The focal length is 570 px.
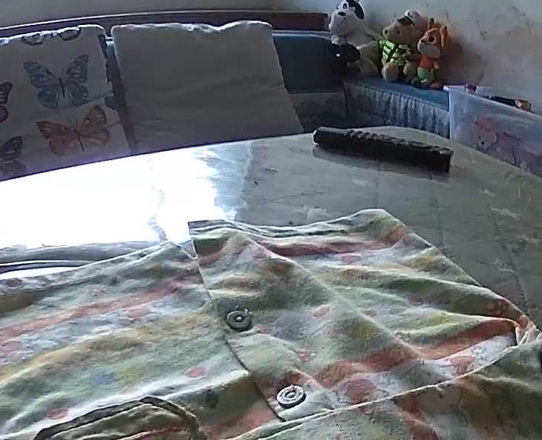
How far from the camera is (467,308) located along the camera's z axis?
32.5cm

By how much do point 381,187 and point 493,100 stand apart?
1.344 meters

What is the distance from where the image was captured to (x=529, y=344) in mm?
273

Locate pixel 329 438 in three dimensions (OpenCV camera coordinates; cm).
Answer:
(2.4, 8.1, 20.2)

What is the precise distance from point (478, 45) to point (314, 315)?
6.354 feet

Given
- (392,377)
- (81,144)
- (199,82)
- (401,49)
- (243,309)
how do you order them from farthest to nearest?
1. (401,49)
2. (199,82)
3. (81,144)
4. (243,309)
5. (392,377)

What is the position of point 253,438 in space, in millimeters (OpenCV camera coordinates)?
(-5, 84, 205)

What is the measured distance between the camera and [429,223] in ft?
1.545

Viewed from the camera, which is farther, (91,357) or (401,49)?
(401,49)

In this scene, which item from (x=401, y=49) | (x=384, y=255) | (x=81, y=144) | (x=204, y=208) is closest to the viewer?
(x=384, y=255)

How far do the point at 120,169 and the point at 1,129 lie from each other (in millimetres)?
1238

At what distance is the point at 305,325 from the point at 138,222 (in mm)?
193

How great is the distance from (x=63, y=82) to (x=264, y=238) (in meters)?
1.513

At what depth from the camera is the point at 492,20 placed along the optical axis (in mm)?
1848

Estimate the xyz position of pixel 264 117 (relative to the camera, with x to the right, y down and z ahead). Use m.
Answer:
(-0.016, -0.370, 2.017)

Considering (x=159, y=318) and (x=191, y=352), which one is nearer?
(x=191, y=352)

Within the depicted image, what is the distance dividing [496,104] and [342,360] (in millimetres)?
1541

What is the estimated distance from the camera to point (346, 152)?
663mm

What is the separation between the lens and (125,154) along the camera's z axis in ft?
5.895

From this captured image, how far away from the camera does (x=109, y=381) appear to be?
256 mm

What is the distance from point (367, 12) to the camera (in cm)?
238.9

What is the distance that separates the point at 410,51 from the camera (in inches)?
83.55
